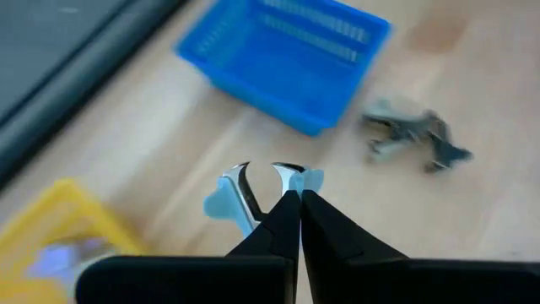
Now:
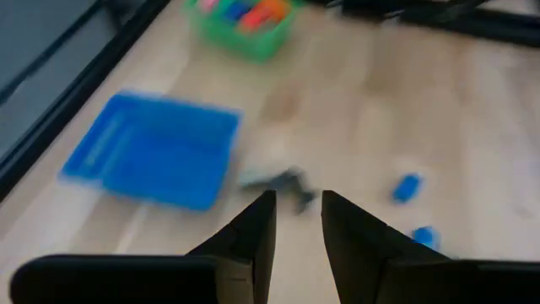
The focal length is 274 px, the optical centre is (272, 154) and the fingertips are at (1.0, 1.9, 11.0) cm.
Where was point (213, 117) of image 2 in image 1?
[354, 23]
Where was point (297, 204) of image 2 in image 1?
[432, 160]
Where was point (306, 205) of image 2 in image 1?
[452, 163]
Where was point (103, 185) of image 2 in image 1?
[211, 78]
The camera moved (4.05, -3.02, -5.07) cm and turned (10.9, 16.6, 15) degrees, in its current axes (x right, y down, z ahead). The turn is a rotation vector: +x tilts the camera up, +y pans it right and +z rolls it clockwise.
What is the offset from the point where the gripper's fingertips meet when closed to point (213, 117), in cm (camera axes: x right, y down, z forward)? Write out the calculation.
Match in image 1: (354, 23)
Lens distortion: small
Corrected for the turn = (354, 23) rotated by (-10.9, -16.6, -15) degrees = (244, 80)
Shift in y = 80 - 117 = -37 px
Pixels from centre = 80 - 154 = -74 px
Depth = (focal length · move down - pixels from centre · move ahead) / shift = (274 · (-3.02) - (-74) · (-5.07)) / (-37) = (-827.48 - 375.18) / (-37) = -1202.66 / (-37) = 32.5 cm
Right of the camera = (x - centre x) · depth / focal length = (213 - 272) · 32.5 / 274 = -7.0 cm
Down from the camera = (y - centre y) · depth / focal length = (117 - 154) · 32.5 / 274 = -4.4 cm
From the fingertips = (right, down, depth) - fingertips = (-7.0, -4.4, 32.5) - (1.0, 1.9, 11.0) = (-8.0, -6.3, 21.5) cm
Between the fingers? no
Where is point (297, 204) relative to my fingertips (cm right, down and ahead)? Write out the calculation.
Match in image 1: (432, 160)
Lens distortion: small
Corrected for the turn = (432, 160) rotated by (-10.9, -16.6, -15) degrees = (343, 181)
Shift in x = 343 - 297 = 46 px
Pixels from centre = 343 - 272 = 71 px
Depth = (focal length · move right - pixels from centre · move ahead) / shift = (274 · 4.05 - 71 · (-5.07)) / 46 = (1109.7 - (-359.97)) / 46 = 1469.67 / 46 = 31.9 cm
Right of the camera = (x - centre x) · depth / focal length = (297 - 272) · 31.9 / 274 = 2.9 cm
Down from the camera = (y - centre y) · depth / focal length = (204 - 154) · 31.9 / 274 = 5.8 cm
From the fingertips = (right, down, depth) - fingertips = (2.9, 5.8, 31.9) - (1.0, 1.9, 11.0) = (1.9, 3.9, 20.9) cm
Between the fingers? no
